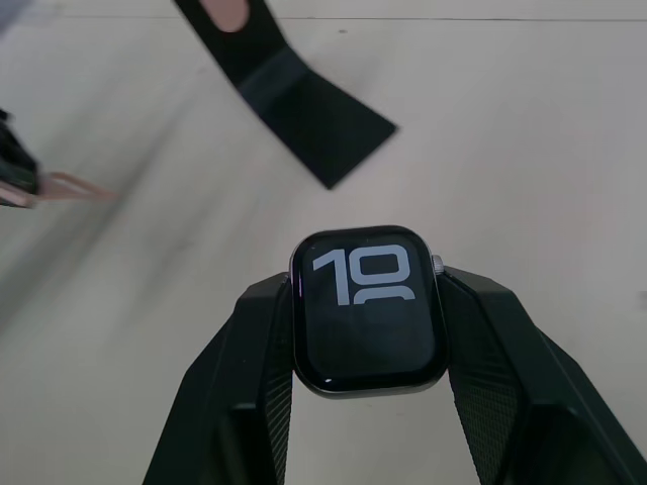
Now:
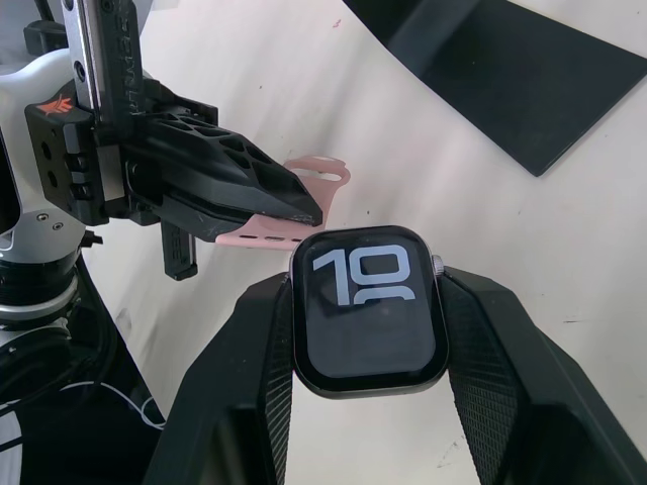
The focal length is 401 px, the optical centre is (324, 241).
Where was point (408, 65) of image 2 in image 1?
[261, 105]
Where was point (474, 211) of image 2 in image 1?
[295, 211]
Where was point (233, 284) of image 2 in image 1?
[69, 280]
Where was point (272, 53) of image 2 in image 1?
[148, 82]
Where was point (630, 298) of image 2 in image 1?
hidden
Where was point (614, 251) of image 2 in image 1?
hidden
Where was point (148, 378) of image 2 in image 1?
out of view
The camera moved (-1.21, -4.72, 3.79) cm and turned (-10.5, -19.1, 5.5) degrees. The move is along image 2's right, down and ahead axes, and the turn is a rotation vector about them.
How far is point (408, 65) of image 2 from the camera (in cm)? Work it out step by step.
Match in image 1: (261, 105)
Lens distortion: small
Corrected for the turn = (261, 105) rotated by (10.5, 19.1, -5.5) degrees = (379, 17)
Parallax in y = 17 − 65 = -48 px
Pixels from centre = 17 − 241 = -224 px
Depth = (focal length × move down − pixels from centre × move ahead) ÷ parallax = (401 × (-4.72) − (-224) × 3.79) ÷ (-48) = (-1892.72 − (-848.96)) ÷ (-48) = -1043.76 ÷ (-48) = 21.7 cm
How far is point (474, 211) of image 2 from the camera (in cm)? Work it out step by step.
Match in image 1: (295, 211)
Lens distortion: small
Corrected for the turn = (295, 211) rotated by (10.5, 19.1, -5.5) degrees = (426, 129)
Parallax in y = 129 − 211 = -82 px
Pixels from centre = 129 − 241 = -112 px
Depth = (focal length × move down − pixels from centre × move ahead) ÷ parallax = (401 × (-4.72) − (-112) × 3.79) ÷ (-82) = (-1892.72 − (-424.48)) ÷ (-82) = -1468.24 ÷ (-82) = 17.9 cm
